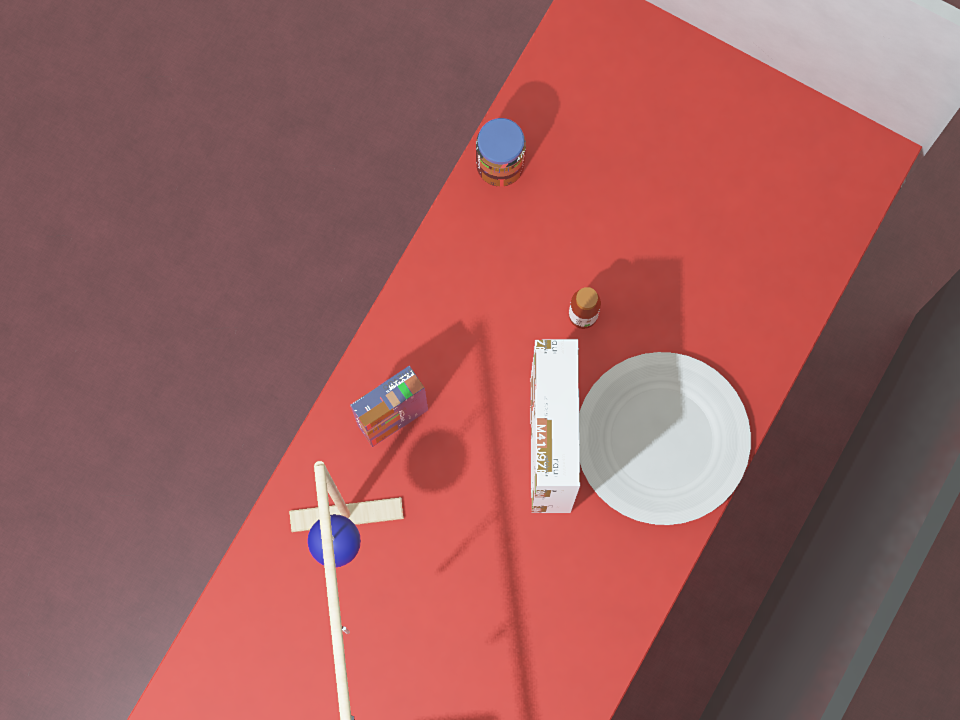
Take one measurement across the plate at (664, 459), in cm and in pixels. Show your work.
Actual span: about 24.9 cm
Opposite edges: (664, 352), (664, 524)
Apparent span = 524 - 352 = 172 px
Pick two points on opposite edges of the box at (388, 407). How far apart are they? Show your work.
Actual span: about 10.3 cm
Opposite edges: (359, 427), (422, 385)
Apparent span = sqrt((422 - 359)^2 + (427 - 385)^2) = 76 px
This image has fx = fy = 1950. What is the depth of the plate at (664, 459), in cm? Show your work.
Depth = focal length * actual span / apparent span = 1950 * 24.9 / 172 = 282.3 cm
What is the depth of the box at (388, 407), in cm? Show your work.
Depth = focal length * actual span / apparent span = 1950 * 10.3 / 76 = 264.3 cm
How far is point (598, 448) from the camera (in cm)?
279.4
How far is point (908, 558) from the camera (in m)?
2.193
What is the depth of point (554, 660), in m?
2.744
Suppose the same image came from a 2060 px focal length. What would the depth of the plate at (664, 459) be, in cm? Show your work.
Depth = focal length * actual span / apparent span = 2060 * 24.9 / 172 = 298.2 cm
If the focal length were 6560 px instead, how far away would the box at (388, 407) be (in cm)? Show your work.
Depth = focal length * actual span / apparent span = 6560 * 10.3 / 76 = 889.1 cm
